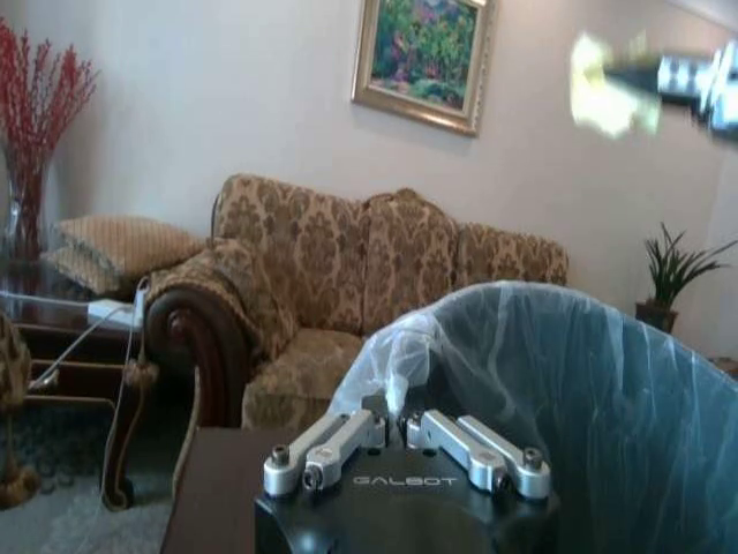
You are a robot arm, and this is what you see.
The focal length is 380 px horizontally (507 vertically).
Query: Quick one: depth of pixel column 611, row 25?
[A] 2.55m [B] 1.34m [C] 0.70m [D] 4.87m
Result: A
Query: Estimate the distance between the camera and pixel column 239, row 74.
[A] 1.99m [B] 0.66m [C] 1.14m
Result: A
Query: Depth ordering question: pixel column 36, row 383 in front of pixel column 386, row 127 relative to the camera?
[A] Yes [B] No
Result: A
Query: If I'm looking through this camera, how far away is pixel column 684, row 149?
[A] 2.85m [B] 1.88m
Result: A
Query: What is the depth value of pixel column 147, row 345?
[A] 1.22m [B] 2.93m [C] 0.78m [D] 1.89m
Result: A
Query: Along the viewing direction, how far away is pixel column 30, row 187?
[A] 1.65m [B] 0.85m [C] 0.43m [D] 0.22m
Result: A
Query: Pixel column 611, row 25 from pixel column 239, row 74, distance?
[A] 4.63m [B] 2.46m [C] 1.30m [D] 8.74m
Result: B
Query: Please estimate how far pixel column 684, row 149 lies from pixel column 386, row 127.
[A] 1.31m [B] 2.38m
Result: B
